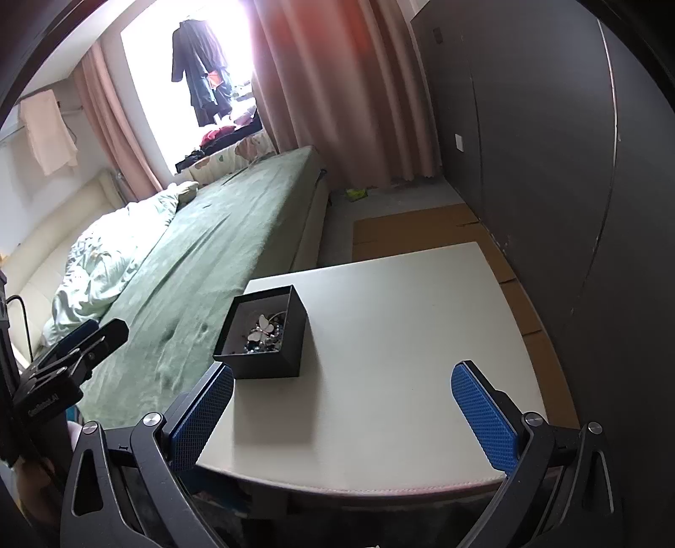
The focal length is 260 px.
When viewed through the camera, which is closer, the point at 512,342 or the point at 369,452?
the point at 369,452

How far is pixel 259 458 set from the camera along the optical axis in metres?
0.243

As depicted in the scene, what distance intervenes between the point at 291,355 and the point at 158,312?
461mm

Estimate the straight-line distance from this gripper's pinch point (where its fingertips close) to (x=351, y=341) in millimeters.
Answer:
214

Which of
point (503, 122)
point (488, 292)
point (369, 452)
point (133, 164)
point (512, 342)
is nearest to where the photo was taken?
point (369, 452)

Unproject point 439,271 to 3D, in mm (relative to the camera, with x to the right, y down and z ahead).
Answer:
(152, -28, 383)

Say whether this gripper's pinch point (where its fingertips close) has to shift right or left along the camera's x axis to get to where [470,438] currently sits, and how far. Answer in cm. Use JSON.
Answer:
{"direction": "right", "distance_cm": 12.6}

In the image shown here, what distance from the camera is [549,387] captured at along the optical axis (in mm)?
532

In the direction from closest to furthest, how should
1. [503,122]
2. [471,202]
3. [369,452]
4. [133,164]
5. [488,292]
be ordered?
[369,452] < [488,292] < [503,122] < [471,202] < [133,164]

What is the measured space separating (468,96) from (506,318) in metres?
1.066

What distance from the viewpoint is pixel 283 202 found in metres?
0.852

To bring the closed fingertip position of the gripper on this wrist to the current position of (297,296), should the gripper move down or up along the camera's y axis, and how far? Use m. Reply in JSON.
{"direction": "up", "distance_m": 0.026}

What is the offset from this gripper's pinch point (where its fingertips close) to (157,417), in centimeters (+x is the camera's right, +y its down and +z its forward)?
(-6.2, 0.5, -6.7)

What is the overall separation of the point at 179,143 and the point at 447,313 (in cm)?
245.9

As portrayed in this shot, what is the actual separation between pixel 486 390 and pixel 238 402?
12.65 inches

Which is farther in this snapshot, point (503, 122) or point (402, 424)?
point (503, 122)

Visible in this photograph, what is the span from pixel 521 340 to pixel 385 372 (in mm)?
172

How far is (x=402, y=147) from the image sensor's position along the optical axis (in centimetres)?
144.5

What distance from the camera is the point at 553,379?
0.542m

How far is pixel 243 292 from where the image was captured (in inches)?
20.42

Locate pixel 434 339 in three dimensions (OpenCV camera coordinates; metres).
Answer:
(0.116, 0.061, 0.304)

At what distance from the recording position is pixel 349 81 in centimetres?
116.6

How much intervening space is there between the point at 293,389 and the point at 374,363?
10.7 cm

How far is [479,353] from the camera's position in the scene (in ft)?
0.877

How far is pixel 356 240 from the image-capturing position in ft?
4.384

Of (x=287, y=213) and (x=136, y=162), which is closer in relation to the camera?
(x=287, y=213)

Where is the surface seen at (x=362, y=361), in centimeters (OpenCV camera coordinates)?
(2.6, 8.9, 31.3)
